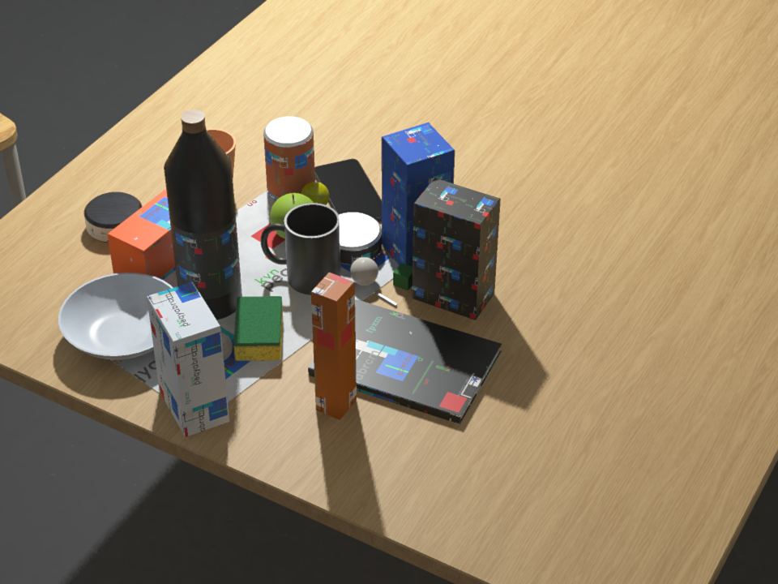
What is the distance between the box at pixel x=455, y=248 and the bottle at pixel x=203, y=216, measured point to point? 0.34 m
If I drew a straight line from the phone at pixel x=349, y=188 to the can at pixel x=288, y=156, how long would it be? 0.12 m
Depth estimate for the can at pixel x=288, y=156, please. 2.26 m
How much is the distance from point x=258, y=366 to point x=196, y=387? 0.16 m
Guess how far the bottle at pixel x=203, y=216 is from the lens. 2.01 m
